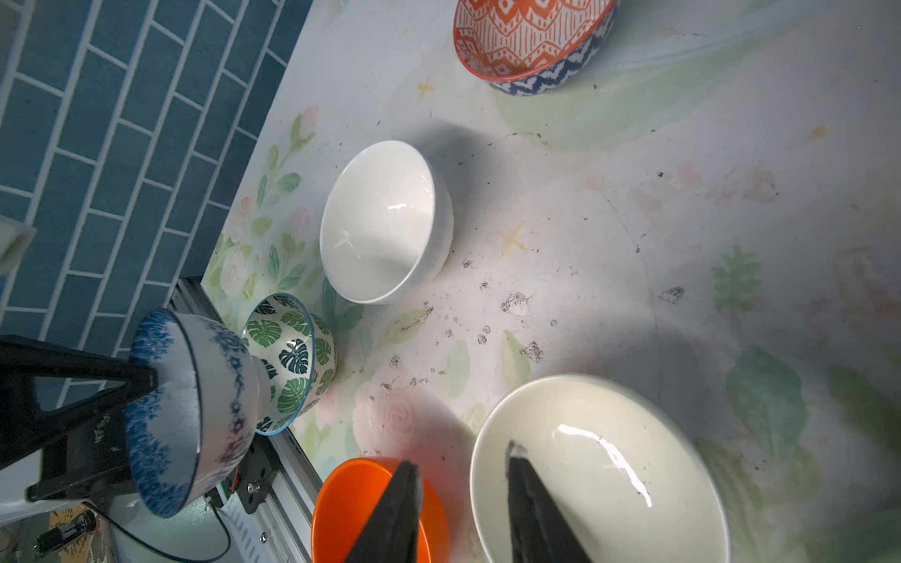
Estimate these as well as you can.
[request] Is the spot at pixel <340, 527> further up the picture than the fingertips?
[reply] no
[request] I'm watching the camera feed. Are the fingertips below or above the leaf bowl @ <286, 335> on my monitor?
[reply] below
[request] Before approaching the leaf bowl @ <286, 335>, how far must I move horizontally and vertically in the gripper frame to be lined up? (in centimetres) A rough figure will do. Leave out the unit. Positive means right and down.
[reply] (-18, 10)
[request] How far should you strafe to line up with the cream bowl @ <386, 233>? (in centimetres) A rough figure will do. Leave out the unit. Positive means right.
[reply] -6
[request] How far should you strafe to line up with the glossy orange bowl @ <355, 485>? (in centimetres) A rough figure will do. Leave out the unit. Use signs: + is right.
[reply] -8
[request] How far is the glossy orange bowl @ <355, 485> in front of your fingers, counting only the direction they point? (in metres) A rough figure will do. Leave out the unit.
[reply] 0.10
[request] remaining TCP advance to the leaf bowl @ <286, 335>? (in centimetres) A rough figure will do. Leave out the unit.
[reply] 21
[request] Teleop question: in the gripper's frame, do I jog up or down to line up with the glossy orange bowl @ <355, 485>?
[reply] down
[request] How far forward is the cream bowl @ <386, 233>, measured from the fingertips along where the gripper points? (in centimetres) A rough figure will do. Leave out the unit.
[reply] 23
